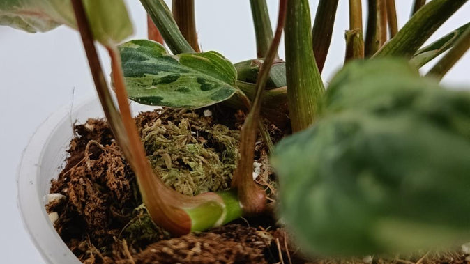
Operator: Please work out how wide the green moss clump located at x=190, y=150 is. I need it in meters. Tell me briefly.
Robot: The green moss clump located at x=190, y=150: about 0.030 m.
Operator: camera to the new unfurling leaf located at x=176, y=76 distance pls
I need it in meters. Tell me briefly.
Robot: That's 0.243 m.
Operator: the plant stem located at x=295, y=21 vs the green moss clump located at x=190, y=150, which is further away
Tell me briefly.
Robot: The more distant is the green moss clump.
